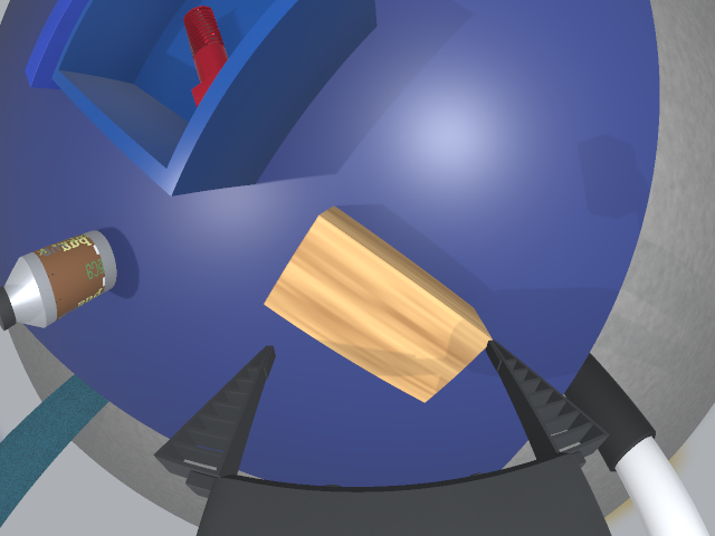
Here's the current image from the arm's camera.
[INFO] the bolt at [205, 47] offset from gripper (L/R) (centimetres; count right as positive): -9.6
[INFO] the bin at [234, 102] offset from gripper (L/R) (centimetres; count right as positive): -5.5
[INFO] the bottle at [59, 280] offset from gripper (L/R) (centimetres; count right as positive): -23.4
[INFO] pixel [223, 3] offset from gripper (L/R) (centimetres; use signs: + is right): -10.2
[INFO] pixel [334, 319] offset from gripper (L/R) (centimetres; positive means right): -2.3
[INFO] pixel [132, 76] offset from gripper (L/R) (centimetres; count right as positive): -18.0
